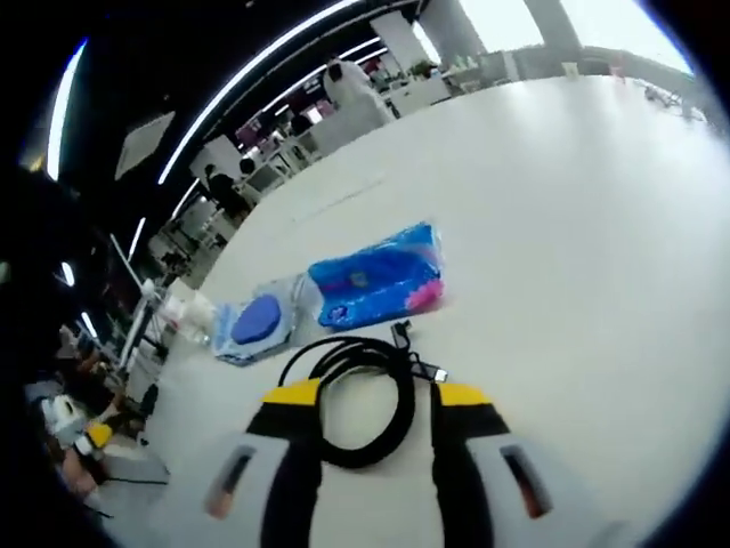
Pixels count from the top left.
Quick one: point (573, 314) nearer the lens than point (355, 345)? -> yes
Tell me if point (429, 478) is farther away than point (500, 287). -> no
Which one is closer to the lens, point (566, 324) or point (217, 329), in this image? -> point (566, 324)
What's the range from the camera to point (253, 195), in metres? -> approx. 2.828 m
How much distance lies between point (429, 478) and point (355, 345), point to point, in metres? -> approx. 0.116 m
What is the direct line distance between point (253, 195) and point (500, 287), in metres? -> approx. 3.369 m
